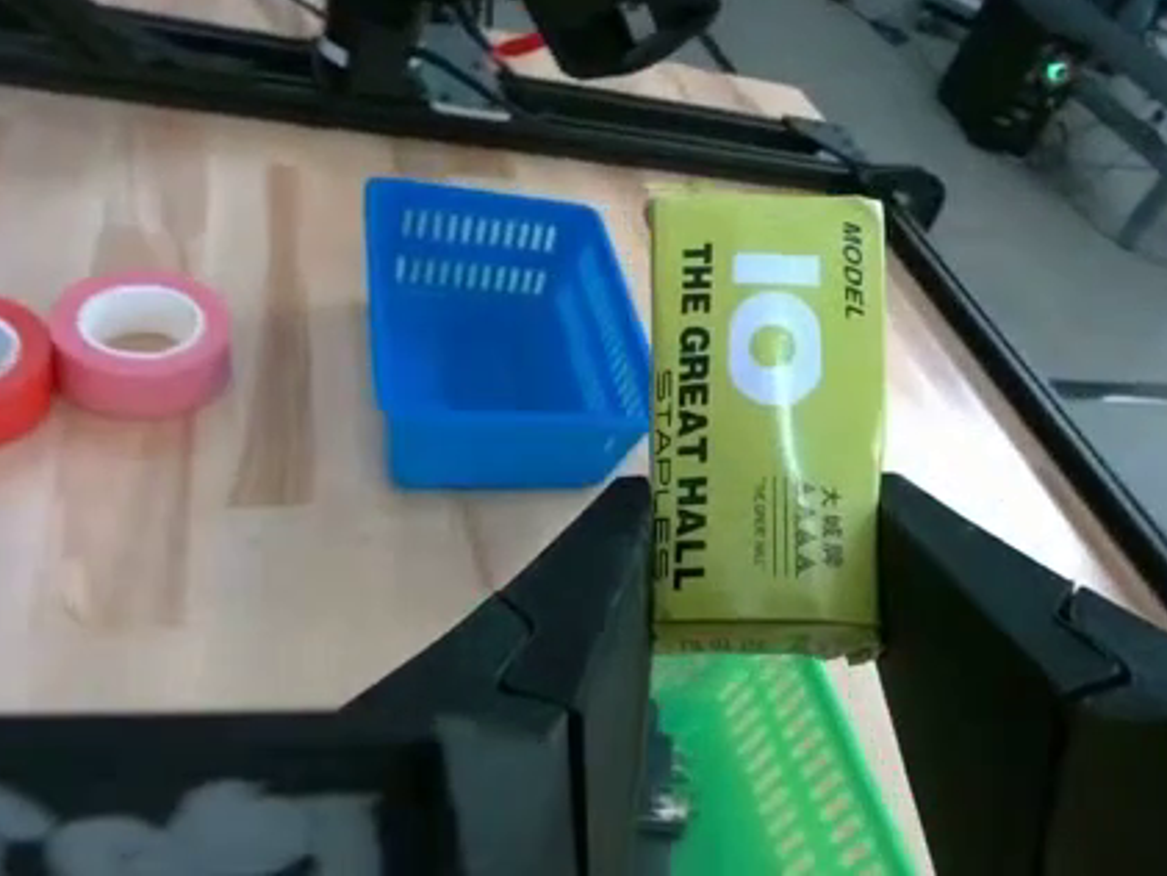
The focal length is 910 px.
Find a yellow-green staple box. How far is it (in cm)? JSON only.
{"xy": [763, 261], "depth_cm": 10.3}
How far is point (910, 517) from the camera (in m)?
0.09
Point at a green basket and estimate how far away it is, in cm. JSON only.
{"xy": [788, 819], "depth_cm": 29.5}
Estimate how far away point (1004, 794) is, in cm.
6.8
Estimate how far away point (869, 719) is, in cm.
36.1
